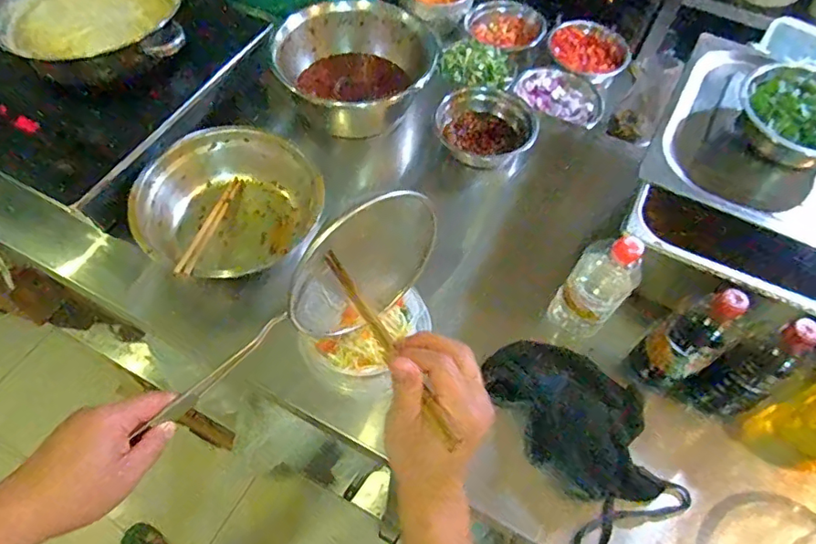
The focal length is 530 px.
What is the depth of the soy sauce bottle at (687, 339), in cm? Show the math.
Edge pixels: (635, 378), (748, 296)
Real size: about 16.5 cm
Size in pixels = sqrt((748 - 635)^2 + (378 - 296)^2) = 140 px
Depth = focal length * real size / size in pixels = 530 * 16.5 / 140 = 62.5 cm
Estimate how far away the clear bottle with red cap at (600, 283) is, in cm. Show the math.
Edge pixels: (638, 238), (548, 339)
Real size: about 16.9 cm
Size in pixels = sqrt((638 - 548)^2 + (339 - 238)^2) = 135 px
Depth = focal length * real size / size in pixels = 530 * 16.9 / 135 = 66.3 cm
